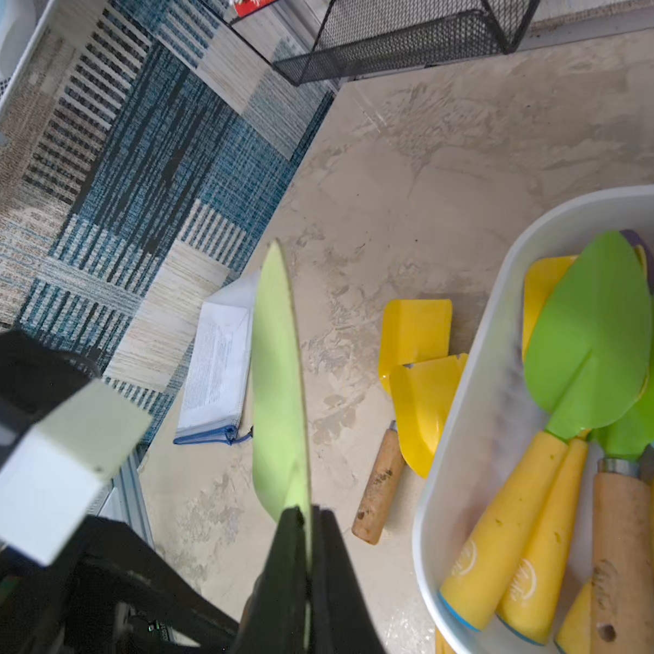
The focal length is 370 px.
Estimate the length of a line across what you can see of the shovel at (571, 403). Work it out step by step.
Actual size ≈ 18.3 cm
Endpoints: (503, 593), (628, 244)
Size in pixels = √((628 − 503)² + (593 − 244)²) = 371 px
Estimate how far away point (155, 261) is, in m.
0.608
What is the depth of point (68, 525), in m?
0.090
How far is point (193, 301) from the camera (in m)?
0.666
